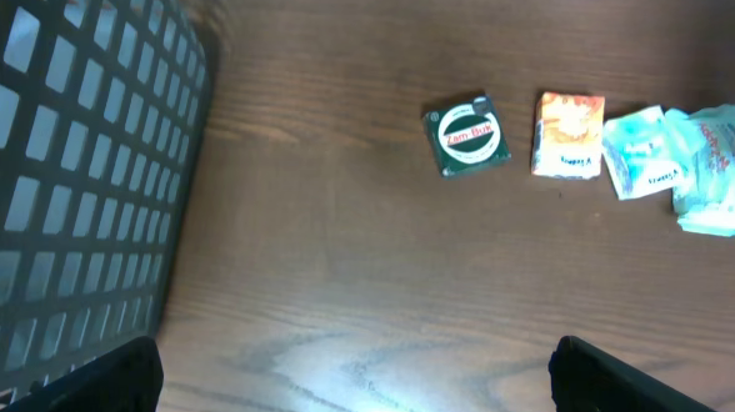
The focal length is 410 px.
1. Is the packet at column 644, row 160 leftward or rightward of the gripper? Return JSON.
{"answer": "right"}
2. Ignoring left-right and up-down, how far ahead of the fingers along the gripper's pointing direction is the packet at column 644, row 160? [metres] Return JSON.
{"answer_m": 0.266}
